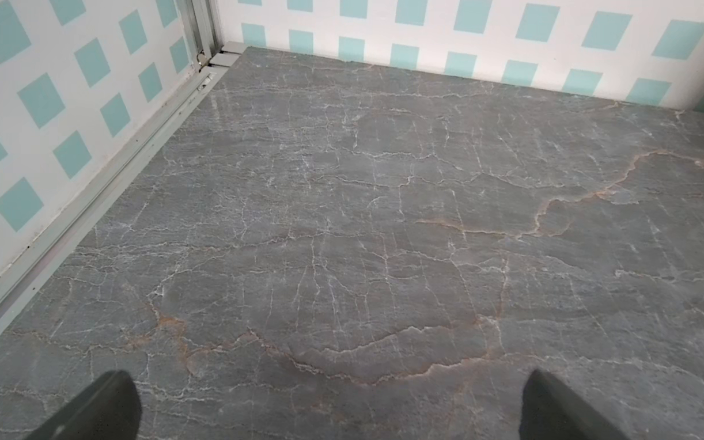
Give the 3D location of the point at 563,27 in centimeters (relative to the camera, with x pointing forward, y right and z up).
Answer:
(39.5, 19.9, 17.1)

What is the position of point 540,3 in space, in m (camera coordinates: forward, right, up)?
(0.384, 0.173, 0.188)

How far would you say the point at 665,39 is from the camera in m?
0.387

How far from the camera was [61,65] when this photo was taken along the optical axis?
11.41 inches

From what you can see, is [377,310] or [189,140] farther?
[189,140]

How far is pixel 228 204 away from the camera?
0.998 ft

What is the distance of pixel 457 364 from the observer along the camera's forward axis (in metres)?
0.217

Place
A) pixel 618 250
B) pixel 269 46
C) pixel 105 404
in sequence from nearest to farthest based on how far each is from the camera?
1. pixel 105 404
2. pixel 618 250
3. pixel 269 46

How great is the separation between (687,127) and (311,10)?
39.8cm

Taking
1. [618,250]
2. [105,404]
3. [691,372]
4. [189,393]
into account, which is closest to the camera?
[105,404]

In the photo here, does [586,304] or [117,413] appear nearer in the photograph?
[117,413]

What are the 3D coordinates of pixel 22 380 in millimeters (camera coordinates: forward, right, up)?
(197, -184, -84)

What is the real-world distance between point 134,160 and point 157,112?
7.2 centimetres

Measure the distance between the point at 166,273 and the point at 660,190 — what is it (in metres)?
0.390

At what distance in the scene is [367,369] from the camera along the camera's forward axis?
21.1 centimetres

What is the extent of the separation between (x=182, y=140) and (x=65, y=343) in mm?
212

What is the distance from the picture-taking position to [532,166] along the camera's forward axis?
350 mm

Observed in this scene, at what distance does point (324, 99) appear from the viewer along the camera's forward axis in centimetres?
43.2

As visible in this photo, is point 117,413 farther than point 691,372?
No

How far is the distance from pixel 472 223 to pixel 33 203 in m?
0.340

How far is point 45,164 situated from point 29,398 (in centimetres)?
18.0

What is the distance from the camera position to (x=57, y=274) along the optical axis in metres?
0.250

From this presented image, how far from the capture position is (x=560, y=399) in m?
0.084
